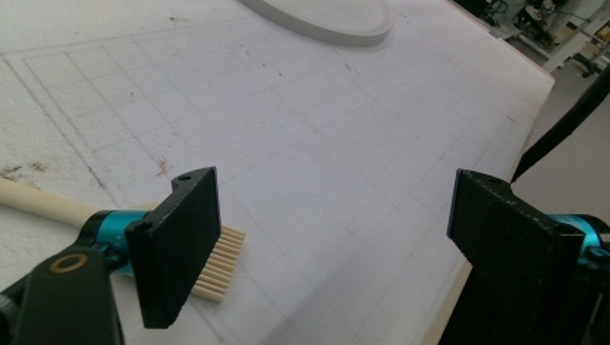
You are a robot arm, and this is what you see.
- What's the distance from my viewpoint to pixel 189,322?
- 120 mm
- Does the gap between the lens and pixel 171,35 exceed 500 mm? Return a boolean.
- false
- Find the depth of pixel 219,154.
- 172 mm
